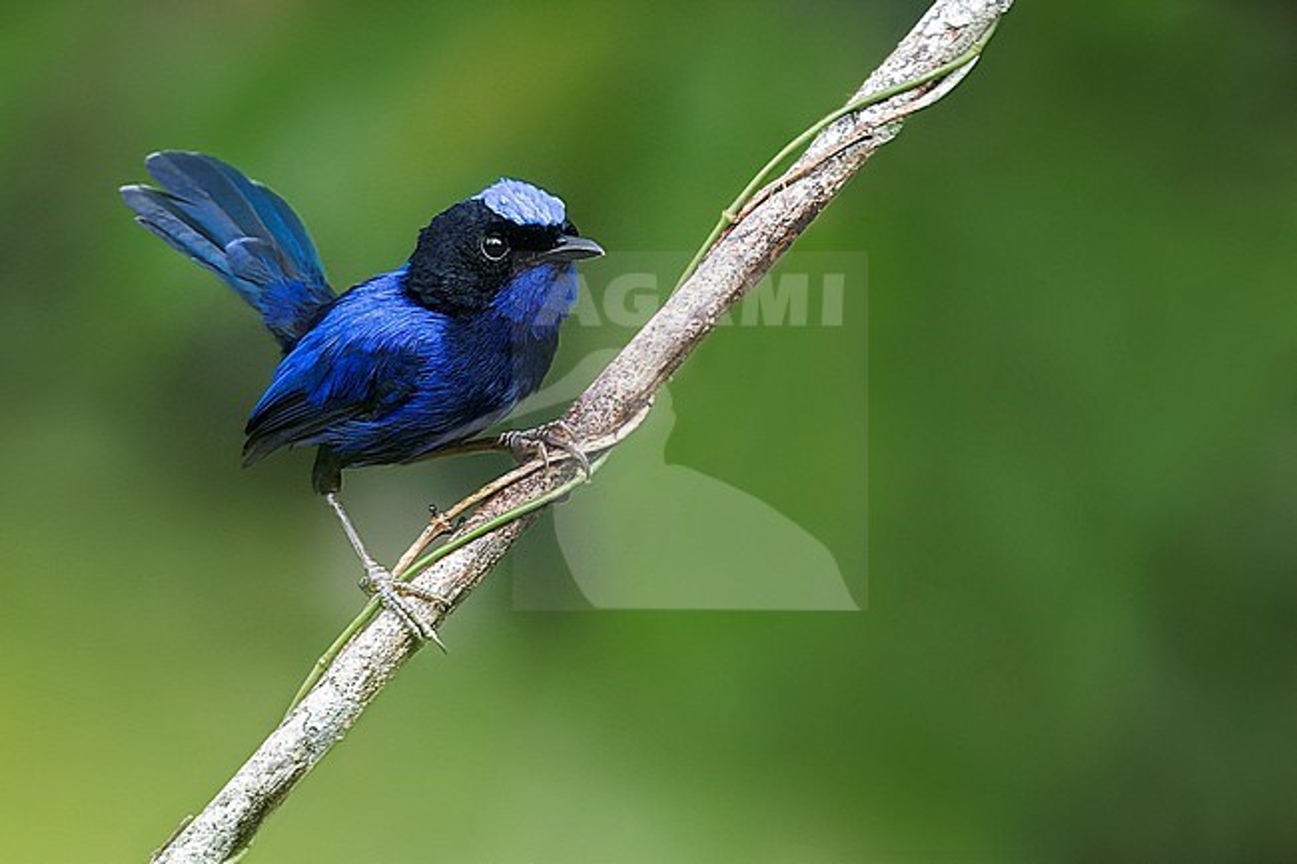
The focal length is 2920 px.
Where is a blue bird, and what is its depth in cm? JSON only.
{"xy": [382, 328], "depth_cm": 46.8}
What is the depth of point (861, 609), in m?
0.56
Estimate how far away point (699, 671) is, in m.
0.56
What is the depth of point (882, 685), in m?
0.56
